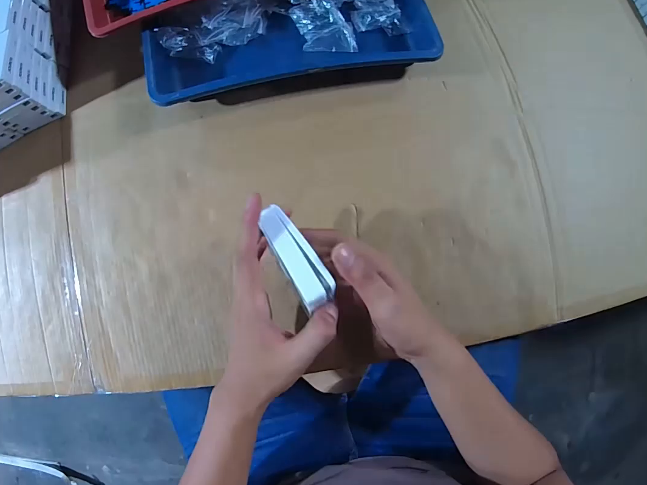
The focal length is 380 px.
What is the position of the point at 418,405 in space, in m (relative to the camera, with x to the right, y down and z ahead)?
(0.121, 0.188, 0.410)

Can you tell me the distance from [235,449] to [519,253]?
15.36 inches

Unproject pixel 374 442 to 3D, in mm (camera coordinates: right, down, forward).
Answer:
(68, 228, 391)

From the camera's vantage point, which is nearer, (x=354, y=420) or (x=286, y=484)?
(x=286, y=484)

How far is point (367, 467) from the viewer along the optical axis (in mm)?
352

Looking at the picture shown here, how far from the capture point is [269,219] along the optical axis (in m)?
0.302

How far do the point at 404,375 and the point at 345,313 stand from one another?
0.137 metres

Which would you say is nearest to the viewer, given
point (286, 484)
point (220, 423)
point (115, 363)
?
point (220, 423)

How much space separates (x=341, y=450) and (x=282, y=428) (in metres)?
0.083

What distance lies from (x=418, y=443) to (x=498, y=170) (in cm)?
33.8

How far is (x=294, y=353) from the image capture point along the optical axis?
0.292 m

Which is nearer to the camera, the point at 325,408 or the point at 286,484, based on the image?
the point at 286,484

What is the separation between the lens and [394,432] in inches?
15.56

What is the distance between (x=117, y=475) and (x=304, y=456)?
1.208m

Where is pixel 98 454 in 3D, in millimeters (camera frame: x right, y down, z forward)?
(-838, 809, 1072)

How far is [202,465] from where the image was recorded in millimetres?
306

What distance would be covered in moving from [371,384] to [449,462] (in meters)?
0.150

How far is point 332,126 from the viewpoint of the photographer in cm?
43.3

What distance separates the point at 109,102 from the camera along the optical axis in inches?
16.54

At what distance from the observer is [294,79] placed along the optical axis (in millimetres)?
429

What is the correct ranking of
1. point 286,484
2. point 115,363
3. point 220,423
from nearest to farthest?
point 220,423 → point 286,484 → point 115,363

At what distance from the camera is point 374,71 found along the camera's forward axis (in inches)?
17.02
